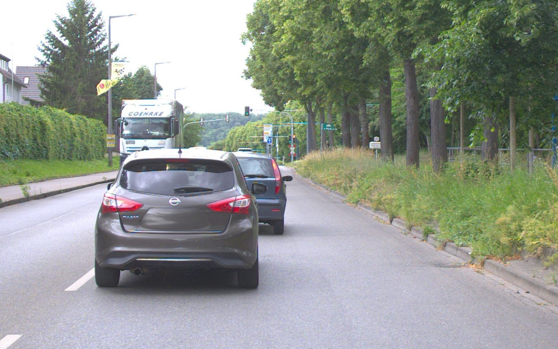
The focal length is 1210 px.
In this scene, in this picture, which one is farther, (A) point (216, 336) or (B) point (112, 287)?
(B) point (112, 287)

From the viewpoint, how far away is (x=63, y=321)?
10786mm

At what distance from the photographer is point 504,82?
74.7 feet

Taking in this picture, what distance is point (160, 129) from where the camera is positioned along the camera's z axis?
185 ft

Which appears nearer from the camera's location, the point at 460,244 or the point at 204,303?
the point at 204,303

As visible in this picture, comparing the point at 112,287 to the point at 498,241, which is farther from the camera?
the point at 498,241

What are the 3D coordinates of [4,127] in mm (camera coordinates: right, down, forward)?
(-12567, -2123, 55330)

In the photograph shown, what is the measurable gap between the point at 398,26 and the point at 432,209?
25.0 feet

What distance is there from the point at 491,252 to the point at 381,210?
1436 centimetres

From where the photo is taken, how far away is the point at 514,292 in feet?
44.1

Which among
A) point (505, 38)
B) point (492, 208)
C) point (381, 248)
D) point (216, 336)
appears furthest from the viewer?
point (505, 38)

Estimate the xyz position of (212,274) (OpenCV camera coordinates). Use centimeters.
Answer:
(-72, 108, 1309)

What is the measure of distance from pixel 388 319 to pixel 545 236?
3.89m

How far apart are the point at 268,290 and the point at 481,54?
35.2 feet

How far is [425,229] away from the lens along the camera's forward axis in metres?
22.5

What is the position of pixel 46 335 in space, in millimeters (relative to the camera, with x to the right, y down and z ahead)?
(-1908, 1313, 9935)

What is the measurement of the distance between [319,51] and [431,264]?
127 ft

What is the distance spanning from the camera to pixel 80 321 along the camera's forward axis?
423 inches

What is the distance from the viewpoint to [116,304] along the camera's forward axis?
11.9 metres

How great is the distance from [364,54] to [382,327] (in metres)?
37.2

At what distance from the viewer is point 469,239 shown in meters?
18.7

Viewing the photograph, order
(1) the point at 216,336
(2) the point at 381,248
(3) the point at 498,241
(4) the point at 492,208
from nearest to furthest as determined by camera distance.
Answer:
1. (1) the point at 216,336
2. (3) the point at 498,241
3. (4) the point at 492,208
4. (2) the point at 381,248

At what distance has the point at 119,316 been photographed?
1106 centimetres
